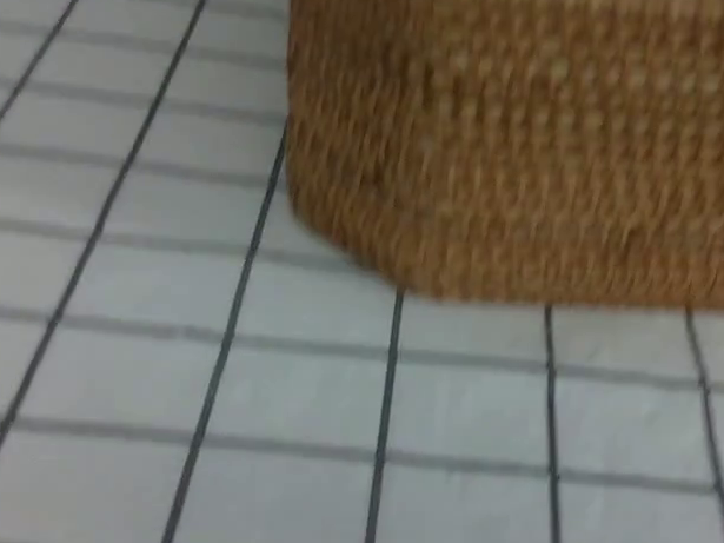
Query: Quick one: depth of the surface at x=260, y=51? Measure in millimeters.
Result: 435 millimeters.
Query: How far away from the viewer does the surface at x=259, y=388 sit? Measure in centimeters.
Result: 30.1 centimeters.
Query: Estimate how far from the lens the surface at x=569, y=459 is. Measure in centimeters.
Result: 28.8 centimeters.
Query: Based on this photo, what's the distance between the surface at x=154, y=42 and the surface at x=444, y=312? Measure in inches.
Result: 7.0 inches.
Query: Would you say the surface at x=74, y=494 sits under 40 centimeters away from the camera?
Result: Yes.
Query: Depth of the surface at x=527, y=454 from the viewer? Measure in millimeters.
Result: 288 millimeters.
